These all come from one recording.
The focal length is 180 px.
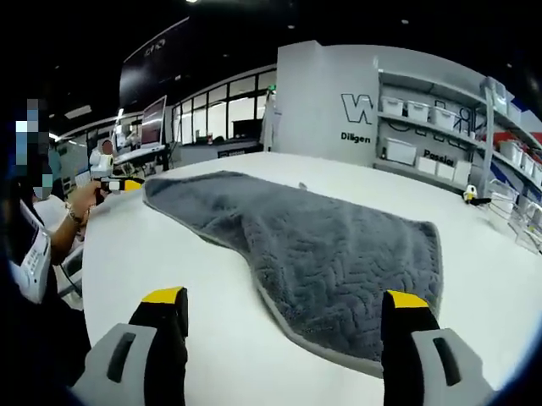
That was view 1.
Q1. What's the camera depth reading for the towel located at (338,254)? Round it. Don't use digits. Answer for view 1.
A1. Twenty-three centimetres.

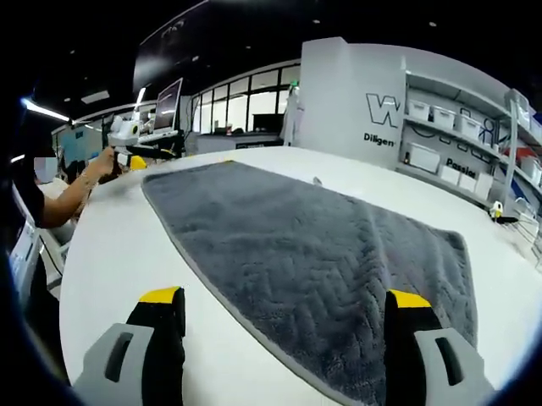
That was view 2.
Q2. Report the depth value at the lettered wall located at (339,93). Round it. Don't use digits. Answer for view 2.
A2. Two hundred twenty-two centimetres.

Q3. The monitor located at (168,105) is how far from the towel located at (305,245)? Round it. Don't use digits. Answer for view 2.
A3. Eighty-five centimetres.

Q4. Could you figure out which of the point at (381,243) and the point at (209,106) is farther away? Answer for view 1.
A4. The point at (209,106).

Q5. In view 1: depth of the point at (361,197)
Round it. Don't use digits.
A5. Forty-six centimetres.

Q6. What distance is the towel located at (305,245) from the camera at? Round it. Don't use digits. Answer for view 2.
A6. Twenty-one centimetres.

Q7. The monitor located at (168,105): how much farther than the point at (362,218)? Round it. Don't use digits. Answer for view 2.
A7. Thirty-one centimetres.

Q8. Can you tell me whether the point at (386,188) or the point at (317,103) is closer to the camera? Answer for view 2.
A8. The point at (386,188).

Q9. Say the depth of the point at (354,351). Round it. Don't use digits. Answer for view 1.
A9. Eleven centimetres.

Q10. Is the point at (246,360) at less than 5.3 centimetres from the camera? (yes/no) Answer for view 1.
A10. No.

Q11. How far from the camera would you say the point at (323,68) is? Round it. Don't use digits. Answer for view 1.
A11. Two hundred thirteen centimetres.

